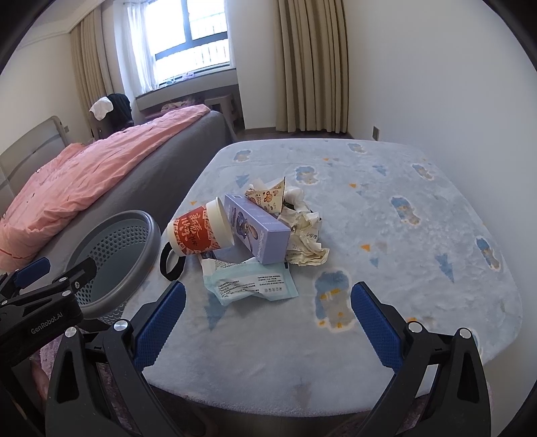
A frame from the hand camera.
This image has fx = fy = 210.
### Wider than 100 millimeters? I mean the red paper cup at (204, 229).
no

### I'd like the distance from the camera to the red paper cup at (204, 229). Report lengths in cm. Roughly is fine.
roughly 25 centimeters

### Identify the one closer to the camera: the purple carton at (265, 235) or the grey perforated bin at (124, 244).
the purple carton

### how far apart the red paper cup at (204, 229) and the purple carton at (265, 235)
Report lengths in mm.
roughly 81 millimeters

